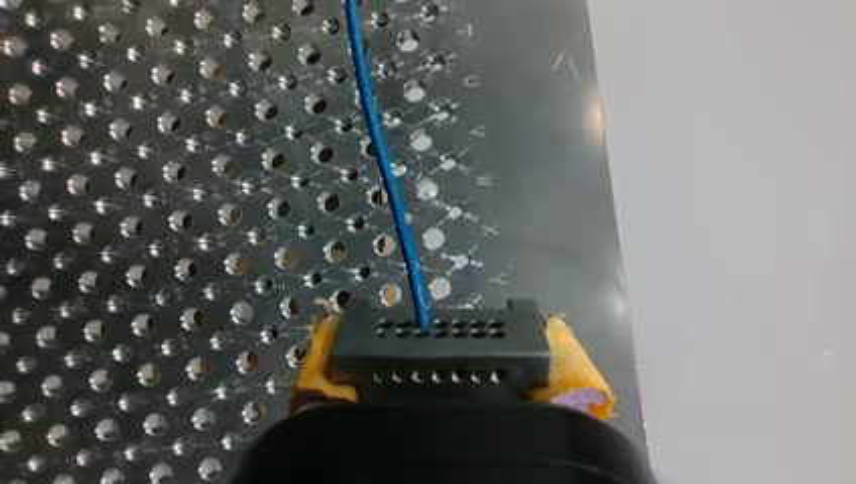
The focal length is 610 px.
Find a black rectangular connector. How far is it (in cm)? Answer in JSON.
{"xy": [477, 357], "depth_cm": 11.5}
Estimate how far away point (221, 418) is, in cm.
24.5
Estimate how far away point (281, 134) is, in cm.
24.7
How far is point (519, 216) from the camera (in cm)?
24.3
